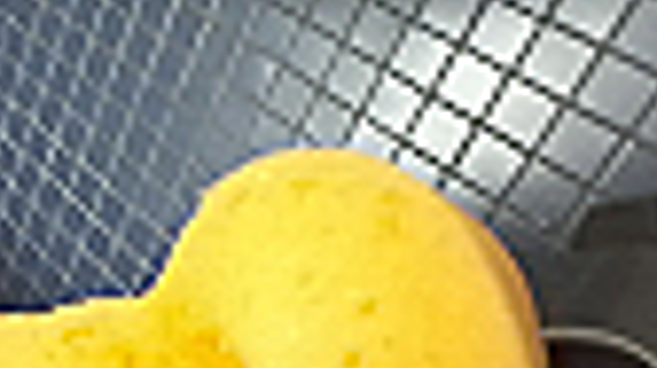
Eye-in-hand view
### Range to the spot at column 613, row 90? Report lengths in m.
0.585 metres

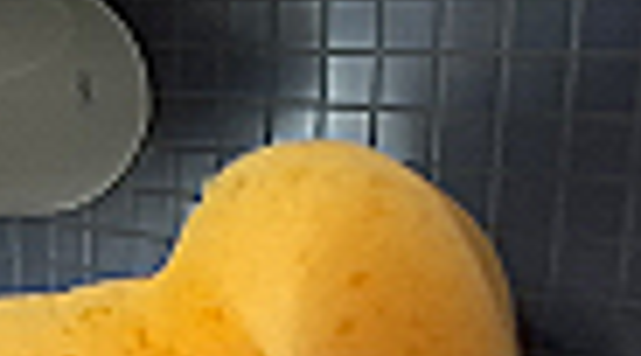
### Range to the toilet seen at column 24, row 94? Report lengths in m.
0.487 metres

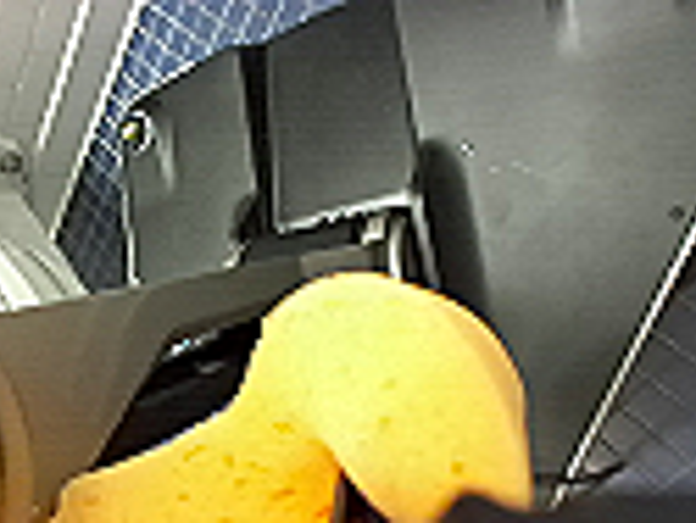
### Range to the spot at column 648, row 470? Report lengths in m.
0.703 metres

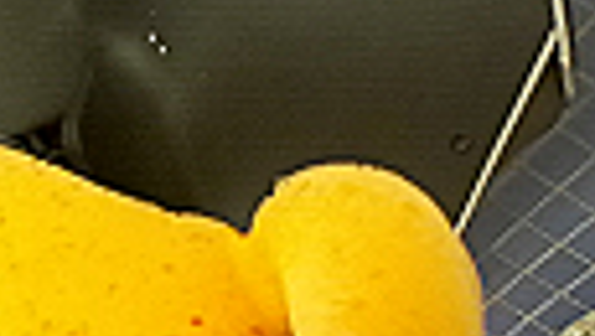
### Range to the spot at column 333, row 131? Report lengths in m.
0.230 metres

